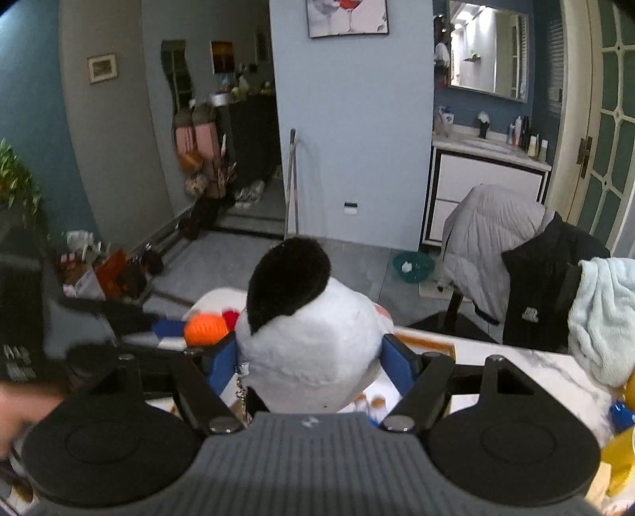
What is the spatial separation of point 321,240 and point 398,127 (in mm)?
960

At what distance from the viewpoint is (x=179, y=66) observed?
2.059 metres

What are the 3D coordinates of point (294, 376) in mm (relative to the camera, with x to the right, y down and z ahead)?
(-7, 43, 112)

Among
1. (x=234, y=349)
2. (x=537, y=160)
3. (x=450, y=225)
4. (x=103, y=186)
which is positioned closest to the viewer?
(x=234, y=349)

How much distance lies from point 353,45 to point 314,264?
1.682 meters

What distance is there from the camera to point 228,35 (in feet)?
8.038

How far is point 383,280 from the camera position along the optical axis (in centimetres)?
179.7

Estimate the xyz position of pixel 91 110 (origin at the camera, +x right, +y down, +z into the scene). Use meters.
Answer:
(-1.550, -1.101, 1.421)

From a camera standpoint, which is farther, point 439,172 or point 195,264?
point 195,264

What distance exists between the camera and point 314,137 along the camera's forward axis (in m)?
1.676

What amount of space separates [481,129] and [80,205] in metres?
2.864

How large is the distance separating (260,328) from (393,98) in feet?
5.440

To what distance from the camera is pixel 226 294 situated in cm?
62.9

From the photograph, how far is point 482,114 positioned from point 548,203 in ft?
2.531

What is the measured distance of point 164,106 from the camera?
207.6 cm

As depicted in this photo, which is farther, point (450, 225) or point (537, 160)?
point (537, 160)

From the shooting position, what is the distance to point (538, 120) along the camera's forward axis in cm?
139.5

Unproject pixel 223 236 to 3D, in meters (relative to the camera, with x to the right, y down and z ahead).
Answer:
(-0.734, -0.252, 2.349)

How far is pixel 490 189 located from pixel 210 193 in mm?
2499

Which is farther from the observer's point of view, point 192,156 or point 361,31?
point 192,156

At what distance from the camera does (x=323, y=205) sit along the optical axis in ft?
6.377

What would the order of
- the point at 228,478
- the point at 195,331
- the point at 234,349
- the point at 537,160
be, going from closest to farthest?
the point at 228,478, the point at 234,349, the point at 195,331, the point at 537,160

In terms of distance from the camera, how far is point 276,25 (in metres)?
1.297
